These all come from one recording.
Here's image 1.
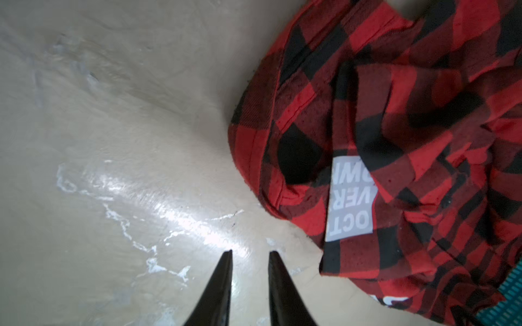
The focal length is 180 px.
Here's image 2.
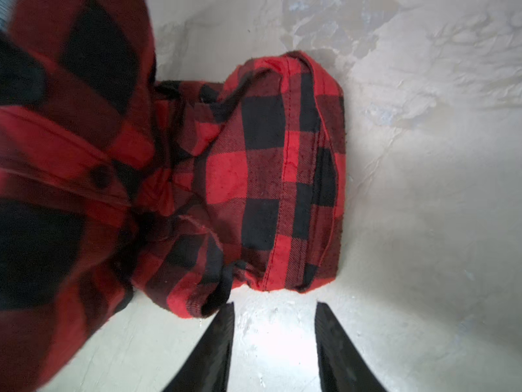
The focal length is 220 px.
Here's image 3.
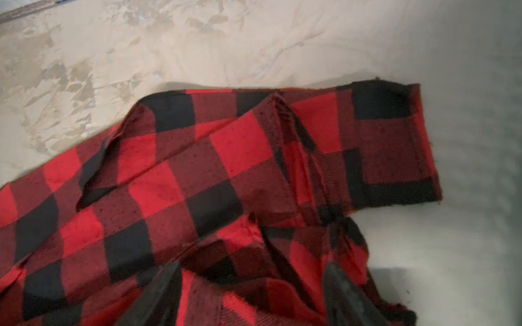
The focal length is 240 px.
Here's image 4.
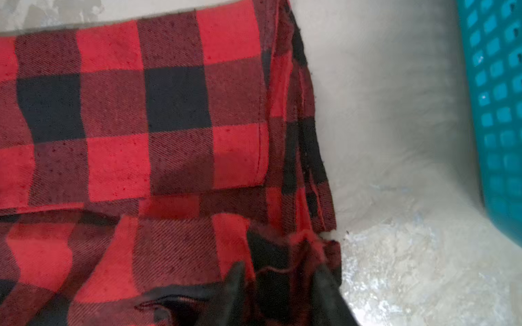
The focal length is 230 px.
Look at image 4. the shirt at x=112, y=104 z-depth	147 millimeters
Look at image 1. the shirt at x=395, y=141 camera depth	140 millimeters
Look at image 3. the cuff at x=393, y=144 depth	149 millimeters
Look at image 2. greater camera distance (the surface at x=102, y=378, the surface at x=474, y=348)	the surface at x=102, y=378
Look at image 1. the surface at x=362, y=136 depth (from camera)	137 millimeters
